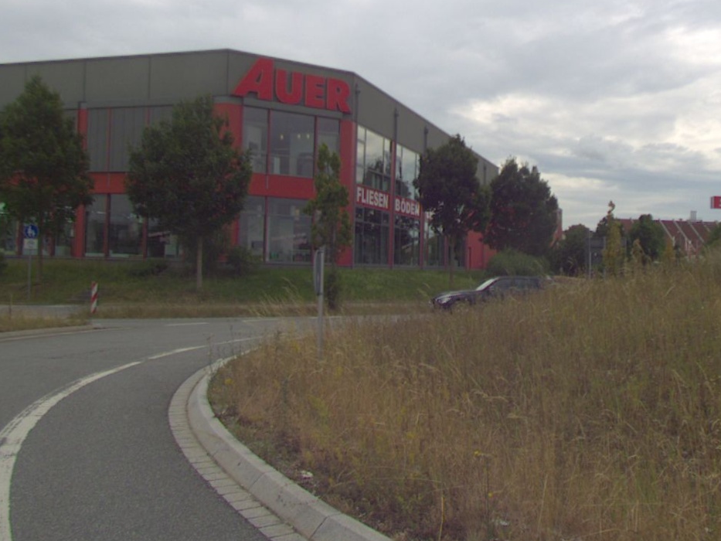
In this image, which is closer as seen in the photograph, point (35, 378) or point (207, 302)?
point (35, 378)

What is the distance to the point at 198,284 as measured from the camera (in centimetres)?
3337

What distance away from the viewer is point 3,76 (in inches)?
1769

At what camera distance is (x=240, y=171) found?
1321 inches

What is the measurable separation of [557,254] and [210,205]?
176 feet

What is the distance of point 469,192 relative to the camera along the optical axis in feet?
128

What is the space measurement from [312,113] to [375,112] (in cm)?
572

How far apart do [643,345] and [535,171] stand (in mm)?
54409

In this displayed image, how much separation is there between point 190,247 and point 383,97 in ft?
56.1

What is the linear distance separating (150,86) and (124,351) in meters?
30.1

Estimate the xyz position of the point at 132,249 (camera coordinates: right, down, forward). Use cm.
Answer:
(-1283, -120, 4484)

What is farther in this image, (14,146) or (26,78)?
(26,78)

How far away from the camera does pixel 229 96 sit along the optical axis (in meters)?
39.7

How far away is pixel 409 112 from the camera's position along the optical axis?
171 ft

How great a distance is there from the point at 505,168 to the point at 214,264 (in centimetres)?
2947

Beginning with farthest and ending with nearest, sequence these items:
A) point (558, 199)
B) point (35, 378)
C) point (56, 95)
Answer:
point (558, 199) → point (56, 95) → point (35, 378)

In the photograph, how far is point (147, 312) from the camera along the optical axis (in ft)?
86.9

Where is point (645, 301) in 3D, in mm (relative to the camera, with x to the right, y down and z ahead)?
(3402, 362, 8974)

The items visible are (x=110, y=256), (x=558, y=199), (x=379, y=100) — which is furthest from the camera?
(x=558, y=199)

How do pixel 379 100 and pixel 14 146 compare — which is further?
pixel 379 100

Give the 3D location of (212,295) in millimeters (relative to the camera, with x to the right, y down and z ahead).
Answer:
(-6113, 999, 32891)

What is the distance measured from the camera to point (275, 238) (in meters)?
41.6

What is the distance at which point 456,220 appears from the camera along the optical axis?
40033 millimetres
